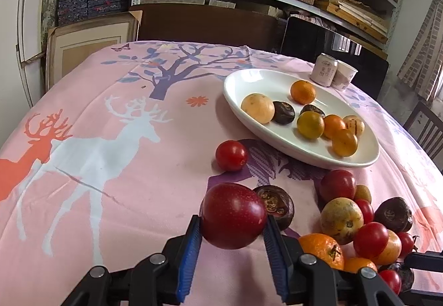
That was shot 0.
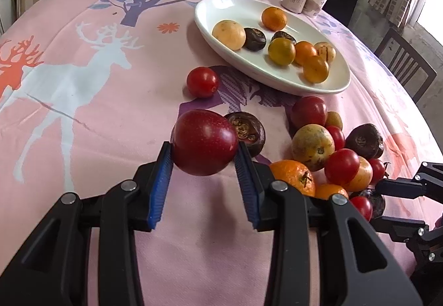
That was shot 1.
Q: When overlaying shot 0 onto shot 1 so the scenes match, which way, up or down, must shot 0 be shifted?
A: Up
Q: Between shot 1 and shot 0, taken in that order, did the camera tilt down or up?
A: Up
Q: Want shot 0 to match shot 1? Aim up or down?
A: Down
